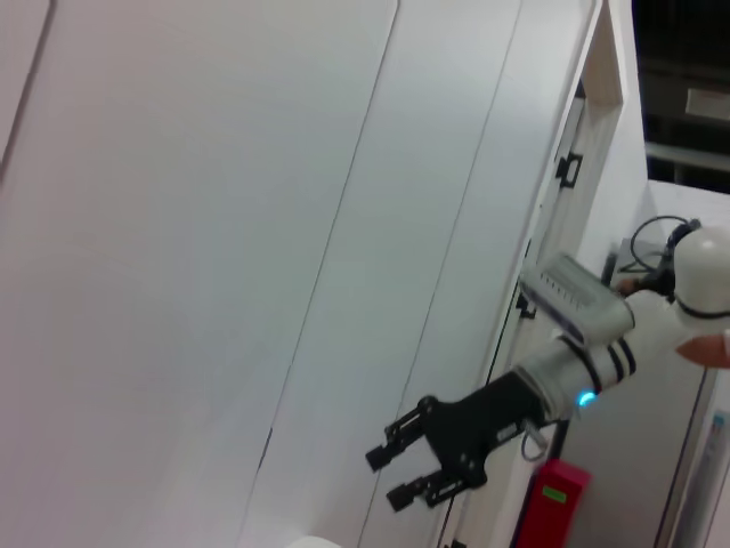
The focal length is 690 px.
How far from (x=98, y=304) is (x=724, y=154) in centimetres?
448.7

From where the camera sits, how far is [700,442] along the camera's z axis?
246.3 cm

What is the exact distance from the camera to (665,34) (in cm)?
353.0

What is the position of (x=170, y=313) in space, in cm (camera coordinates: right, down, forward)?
(-14.1, 2.7, 52.6)

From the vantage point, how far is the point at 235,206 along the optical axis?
1.832 feet

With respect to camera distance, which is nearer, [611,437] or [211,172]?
[211,172]

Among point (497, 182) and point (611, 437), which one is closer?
point (497, 182)

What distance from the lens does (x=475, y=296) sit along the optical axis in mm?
1183

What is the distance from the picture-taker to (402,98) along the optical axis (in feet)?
2.491

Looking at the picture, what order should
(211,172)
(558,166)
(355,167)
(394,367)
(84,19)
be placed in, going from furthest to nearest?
(558,166)
(394,367)
(355,167)
(211,172)
(84,19)

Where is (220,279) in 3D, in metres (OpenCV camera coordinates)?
(-0.112, 0.002, 0.567)

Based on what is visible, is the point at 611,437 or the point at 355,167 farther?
the point at 611,437

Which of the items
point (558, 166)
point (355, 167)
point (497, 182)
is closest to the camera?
point (355, 167)

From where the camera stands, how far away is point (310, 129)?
0.621m

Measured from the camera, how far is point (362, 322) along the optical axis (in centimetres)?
82.1

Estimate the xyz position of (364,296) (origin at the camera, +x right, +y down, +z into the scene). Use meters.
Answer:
(0.008, 0.022, 0.808)

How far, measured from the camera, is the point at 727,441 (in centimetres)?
249.4

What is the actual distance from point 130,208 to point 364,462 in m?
0.589

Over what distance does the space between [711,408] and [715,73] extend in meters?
1.877

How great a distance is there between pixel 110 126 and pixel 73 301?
0.113 metres

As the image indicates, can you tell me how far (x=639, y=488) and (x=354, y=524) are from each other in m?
1.858

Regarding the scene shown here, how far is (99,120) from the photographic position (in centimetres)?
42.5

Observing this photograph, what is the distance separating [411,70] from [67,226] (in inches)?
17.84
